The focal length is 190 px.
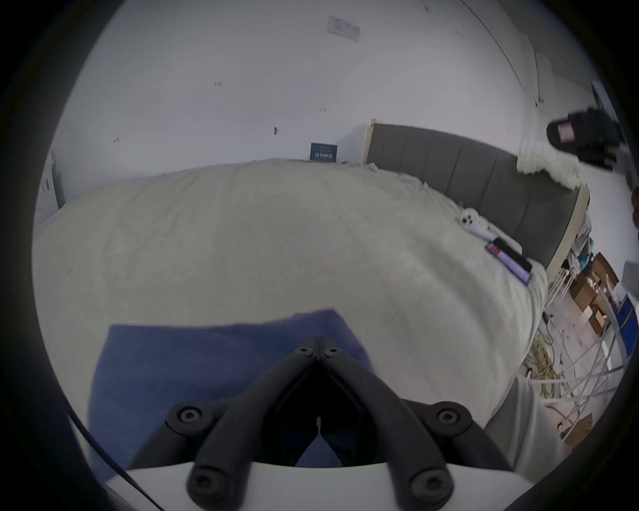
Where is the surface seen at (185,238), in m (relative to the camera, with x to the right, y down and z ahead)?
(-0.220, -0.029, 0.258)

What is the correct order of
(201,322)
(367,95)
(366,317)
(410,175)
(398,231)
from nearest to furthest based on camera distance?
(201,322)
(366,317)
(398,231)
(410,175)
(367,95)

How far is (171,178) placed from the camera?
55.5cm

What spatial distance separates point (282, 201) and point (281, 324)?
314 mm

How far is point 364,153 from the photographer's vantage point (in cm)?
112.8

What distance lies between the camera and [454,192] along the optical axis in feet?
1.944

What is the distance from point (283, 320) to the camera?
0.570 feet

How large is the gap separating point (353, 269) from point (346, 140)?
1139mm

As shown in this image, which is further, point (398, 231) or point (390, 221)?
point (390, 221)

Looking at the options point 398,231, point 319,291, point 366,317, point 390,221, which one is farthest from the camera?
point 390,221

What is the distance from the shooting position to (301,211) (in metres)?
0.382

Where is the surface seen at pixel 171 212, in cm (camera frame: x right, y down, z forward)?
(-31.8, -9.3, 31.7)

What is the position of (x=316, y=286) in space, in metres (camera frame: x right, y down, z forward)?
(-0.004, 0.037, 0.224)

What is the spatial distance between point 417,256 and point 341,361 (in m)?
0.283

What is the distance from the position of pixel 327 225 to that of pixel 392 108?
132.0cm

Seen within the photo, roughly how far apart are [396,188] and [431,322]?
569 mm

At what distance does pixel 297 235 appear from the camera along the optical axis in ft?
1.010

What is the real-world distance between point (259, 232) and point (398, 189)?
0.559 m

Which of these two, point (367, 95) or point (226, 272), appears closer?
point (226, 272)

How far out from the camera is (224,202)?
381 mm

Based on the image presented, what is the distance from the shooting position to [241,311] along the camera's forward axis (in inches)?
7.06

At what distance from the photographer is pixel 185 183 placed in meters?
0.485

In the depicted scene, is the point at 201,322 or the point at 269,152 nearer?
the point at 201,322
